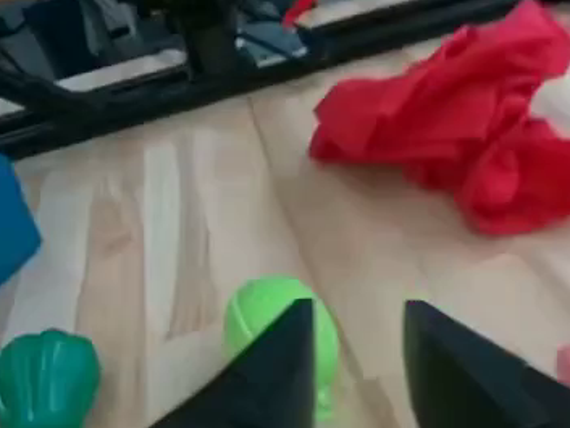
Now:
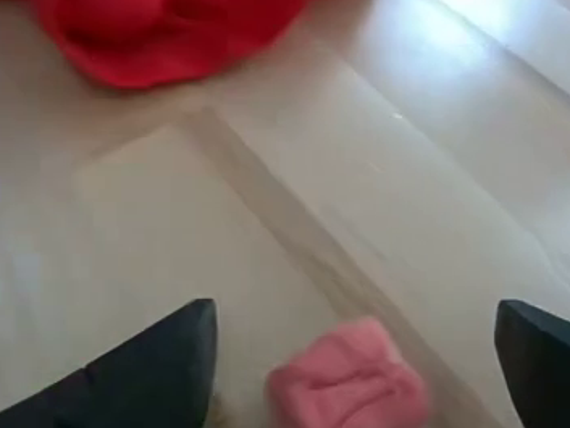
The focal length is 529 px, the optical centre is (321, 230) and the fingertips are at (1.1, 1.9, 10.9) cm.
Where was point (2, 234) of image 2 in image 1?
[435, 290]
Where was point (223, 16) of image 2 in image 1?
[540, 202]
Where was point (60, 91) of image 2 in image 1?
[460, 233]
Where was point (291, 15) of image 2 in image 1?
out of view
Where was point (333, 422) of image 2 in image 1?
out of view
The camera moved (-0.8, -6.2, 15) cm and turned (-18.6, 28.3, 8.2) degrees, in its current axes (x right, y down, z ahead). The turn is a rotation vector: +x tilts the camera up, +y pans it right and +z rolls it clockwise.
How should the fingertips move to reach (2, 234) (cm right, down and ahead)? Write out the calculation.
Same point in image 1: (435, 290)
Lens distortion: small
Corrected for the turn = (435, 290) rotated by (18.6, -28.3, -8.2) degrees = (161, 115)
Parallax in x = 161 − 2 = 159 px
Pixels from centre = 161 − 321 = -160 px
Depth = (focal length × move right − pixels from centre × move ahead) ÷ parallax = (529 × (-0.8) − (-160) × 15) ÷ 159 = (-423.2 − (-2400)) ÷ 159 = 1976.8 ÷ 159 = 12.4 cm
Right of the camera = (x − centre x) × depth ÷ focal length = (2 − 321) × 12.4 ÷ 529 = -7.5 cm
Down from the camera = (y − centre y) × depth ÷ focal length = (234 − 230) × 12.4 ÷ 529 = 0.1 cm
Offset = (right, down, depth) − fingertips = (-7.5, 0.1, 12.4) − (1.1, 1.9, 10.9) = (-8.6, -1.8, 1.5) cm
Between the fingers? no
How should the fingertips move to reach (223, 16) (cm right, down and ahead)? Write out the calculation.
Same point in image 1: (540, 202)
Lens distortion: small, but the parallax is too slight for a reliable depth
Depth by eye ≈ 15.3 cm
Right of the camera = (x − centre x) × depth ÷ focal length = (223 − 321) × 15.3 ÷ 529 = -2.8 cm
Down from the camera = (y − centre y) × depth ÷ focal length = (16 − 230) × 15.3 ÷ 529 = -6.2 cm
Offset = (right, down, depth) − fingertips = (-2.8, -6.2, 15.3) − (1.1, 1.9, 10.9) = (-3.9, -8.1, 4.4) cm
Between the fingers? no
